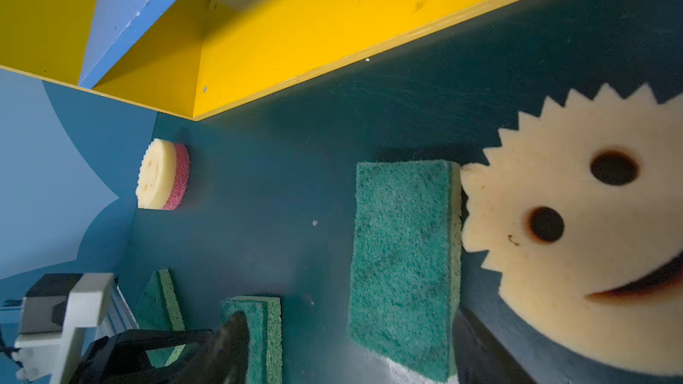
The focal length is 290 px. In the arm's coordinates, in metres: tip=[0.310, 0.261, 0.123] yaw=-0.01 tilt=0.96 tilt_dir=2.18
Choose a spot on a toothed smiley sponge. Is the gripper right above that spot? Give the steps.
Toothed smiley sponge: pixel (622, 234)
Where the gripper would land: (444, 287)
Offset right in the picture ~ 0.078 m
Offset up in the picture ~ 0.026 m
Picture right, in the arm's axes = (cos(yaw), sin(yaw)) = (cos(-0.01), sin(-0.01)) = (1.000, -0.010)
Picture up, in the arm's axes = (-sin(yaw), cos(yaw)) = (0.010, 1.000)
Move = offset right * picture right + offset up * picture up = 0.078 * (1.000, -0.010) + 0.026 * (0.010, 1.000) = (0.078, 0.025) m
Target = tip + move = (0.310, 0.261) + (0.078, 0.025) = (0.388, 0.286) m
Length of the move = sqrt(0.078**2 + 0.025**2) = 0.082 m
Lined up (within 0.02 m)? 0.082 >= 0.02, so no
